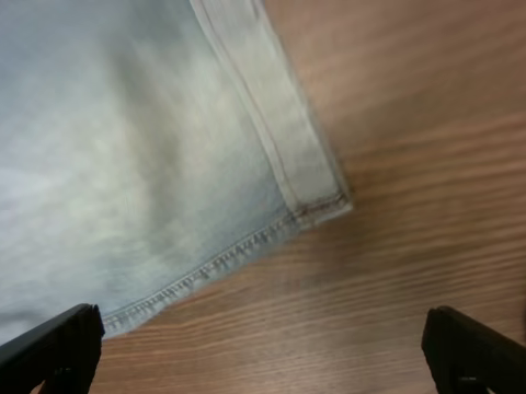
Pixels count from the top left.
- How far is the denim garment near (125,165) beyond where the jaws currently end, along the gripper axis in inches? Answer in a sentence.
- Along the tool axis, the denim garment sits beyond the tool tip by 6.2 inches.
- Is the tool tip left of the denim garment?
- nope
